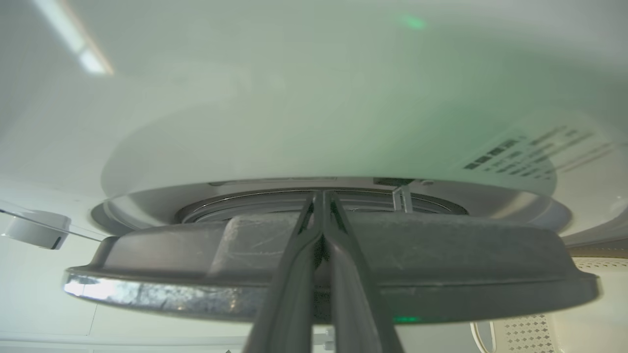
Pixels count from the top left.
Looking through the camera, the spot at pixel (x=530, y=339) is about 38.5 centimetres away.
